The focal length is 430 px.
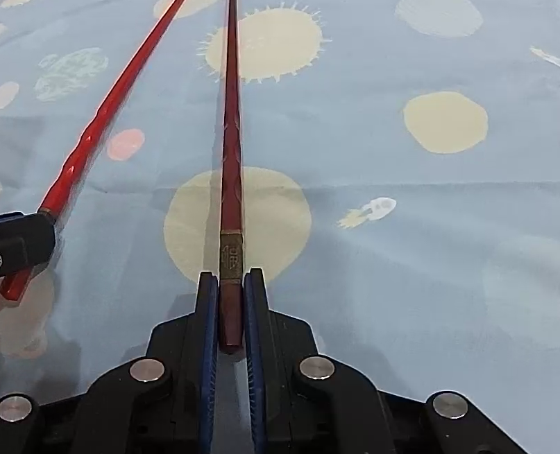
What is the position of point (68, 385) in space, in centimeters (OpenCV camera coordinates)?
(-6.9, 5.5, 12.5)

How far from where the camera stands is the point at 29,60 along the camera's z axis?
24.5cm

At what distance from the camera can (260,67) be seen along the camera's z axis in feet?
0.640

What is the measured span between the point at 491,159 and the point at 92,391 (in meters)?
0.149

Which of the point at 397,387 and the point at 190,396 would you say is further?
the point at 397,387

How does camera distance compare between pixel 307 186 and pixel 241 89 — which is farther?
pixel 241 89

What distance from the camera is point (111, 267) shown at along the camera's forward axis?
14.8cm

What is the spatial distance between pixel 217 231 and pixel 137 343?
0.048 meters

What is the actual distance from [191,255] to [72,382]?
61 millimetres

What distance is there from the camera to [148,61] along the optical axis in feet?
0.705

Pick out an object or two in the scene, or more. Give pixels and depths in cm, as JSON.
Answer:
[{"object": "dark red chopstick", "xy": [231, 116], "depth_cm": 17.1}]

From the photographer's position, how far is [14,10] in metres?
0.316

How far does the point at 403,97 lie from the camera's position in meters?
0.171

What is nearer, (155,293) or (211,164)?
(155,293)

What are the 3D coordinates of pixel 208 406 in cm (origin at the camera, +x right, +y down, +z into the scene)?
(-1.3, 3.4, 7.6)

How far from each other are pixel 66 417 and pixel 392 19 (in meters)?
0.220

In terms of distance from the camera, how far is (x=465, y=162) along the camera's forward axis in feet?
0.490

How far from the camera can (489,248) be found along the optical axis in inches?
5.13
